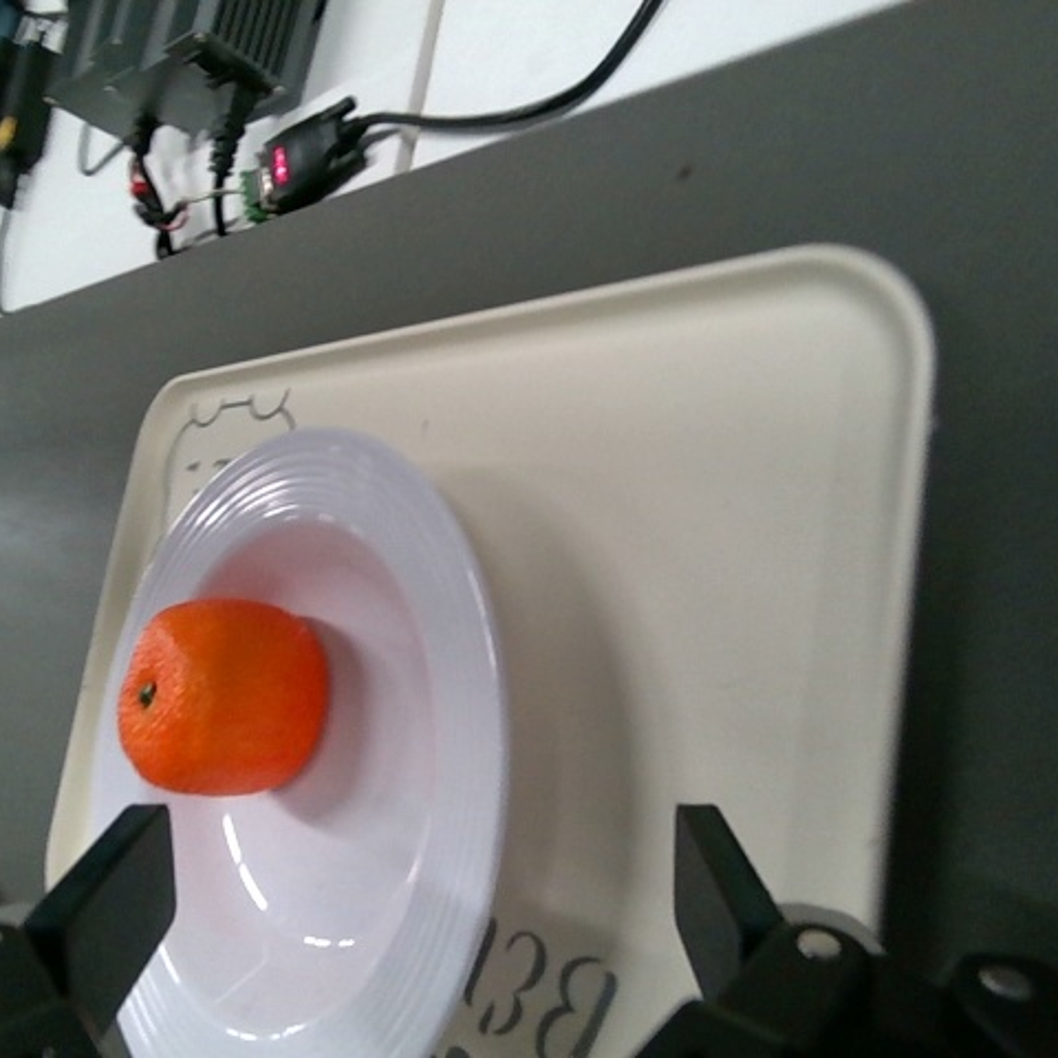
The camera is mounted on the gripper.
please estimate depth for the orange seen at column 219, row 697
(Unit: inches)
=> Looks like 10.7 in.
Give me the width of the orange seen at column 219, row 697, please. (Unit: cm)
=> I'd put it at 7.1 cm.
